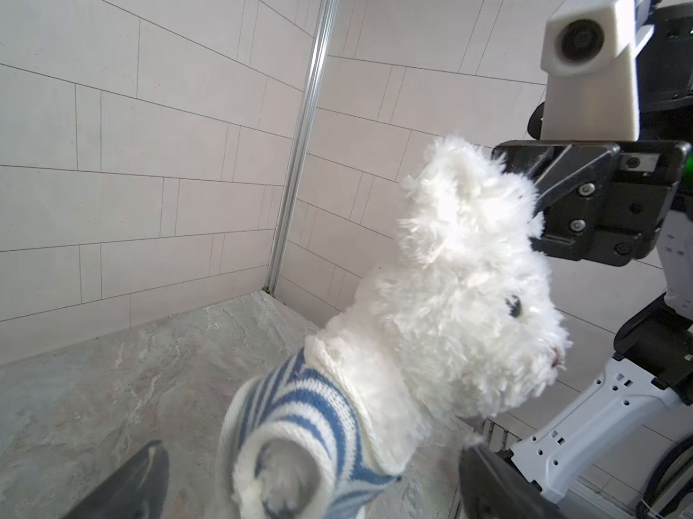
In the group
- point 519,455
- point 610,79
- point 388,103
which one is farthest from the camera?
point 388,103

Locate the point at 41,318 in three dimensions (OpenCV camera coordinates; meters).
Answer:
(-0.581, 0.104, 0.533)

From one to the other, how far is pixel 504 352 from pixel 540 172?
118 millimetres

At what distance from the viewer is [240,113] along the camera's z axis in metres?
0.758

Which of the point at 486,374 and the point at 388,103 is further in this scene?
the point at 388,103

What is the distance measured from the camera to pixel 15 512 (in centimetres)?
32.6

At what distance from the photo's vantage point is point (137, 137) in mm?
580

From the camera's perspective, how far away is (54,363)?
20.56 inches

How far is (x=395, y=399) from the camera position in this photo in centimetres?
14.7

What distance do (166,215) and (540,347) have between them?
0.741 meters

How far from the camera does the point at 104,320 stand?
639 mm

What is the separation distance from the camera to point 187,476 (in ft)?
1.433

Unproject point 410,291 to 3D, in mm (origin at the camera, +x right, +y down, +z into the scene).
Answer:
(30, 15, 160)

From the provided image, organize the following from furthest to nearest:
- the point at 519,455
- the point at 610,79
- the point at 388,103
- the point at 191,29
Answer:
the point at 388,103 > the point at 191,29 > the point at 519,455 > the point at 610,79

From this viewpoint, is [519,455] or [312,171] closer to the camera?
[519,455]

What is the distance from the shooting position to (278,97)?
33.04 inches

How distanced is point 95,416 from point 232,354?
0.282 metres

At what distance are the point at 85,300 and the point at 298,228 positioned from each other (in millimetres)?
593

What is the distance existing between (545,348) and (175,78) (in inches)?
28.59

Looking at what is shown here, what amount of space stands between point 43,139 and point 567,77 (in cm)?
67.0

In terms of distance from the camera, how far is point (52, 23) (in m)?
0.434

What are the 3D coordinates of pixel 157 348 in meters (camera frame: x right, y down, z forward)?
(-0.416, 0.184, 0.641)
